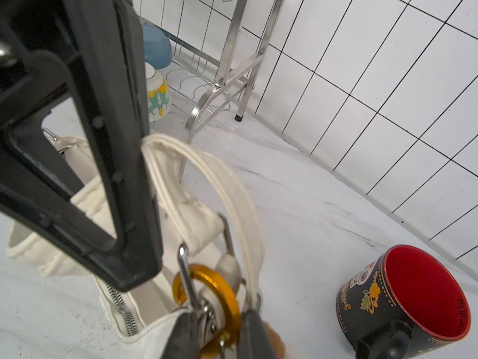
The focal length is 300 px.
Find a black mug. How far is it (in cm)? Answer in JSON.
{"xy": [403, 313], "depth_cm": 32.6}
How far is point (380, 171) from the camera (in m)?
0.577
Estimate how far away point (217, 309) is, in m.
0.093
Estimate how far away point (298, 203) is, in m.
0.534
